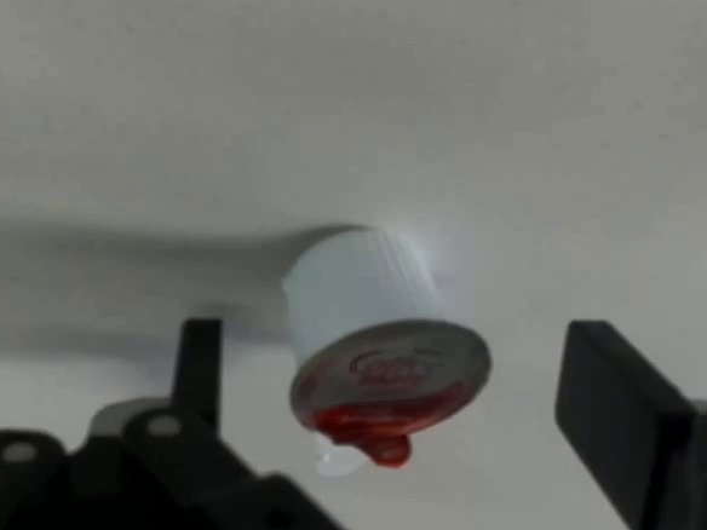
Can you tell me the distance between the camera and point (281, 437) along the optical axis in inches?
8.31

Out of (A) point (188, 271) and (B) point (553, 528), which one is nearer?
(A) point (188, 271)

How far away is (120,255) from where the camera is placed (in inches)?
6.32

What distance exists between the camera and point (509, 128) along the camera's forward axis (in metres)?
0.16

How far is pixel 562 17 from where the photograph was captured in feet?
0.47

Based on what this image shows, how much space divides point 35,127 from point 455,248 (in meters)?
0.08

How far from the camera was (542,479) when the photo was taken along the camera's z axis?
0.25m

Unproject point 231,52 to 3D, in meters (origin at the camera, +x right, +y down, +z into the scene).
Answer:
(-0.019, -0.032, 0.135)

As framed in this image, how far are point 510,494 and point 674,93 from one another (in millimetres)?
130

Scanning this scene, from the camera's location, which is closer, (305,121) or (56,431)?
(305,121)

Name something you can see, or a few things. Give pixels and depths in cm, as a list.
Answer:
- pale coffee pod (362, 297): 15.2 cm

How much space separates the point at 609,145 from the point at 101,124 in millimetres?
88

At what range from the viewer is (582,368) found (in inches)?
6.52

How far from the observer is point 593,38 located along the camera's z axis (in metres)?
0.15

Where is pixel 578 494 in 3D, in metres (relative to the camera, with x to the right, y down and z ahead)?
(0.061, 0.064, 0.256)

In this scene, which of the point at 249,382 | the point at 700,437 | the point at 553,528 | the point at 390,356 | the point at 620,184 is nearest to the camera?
the point at 700,437

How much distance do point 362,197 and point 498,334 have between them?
2.10 inches

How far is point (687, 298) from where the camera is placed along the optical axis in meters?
0.20
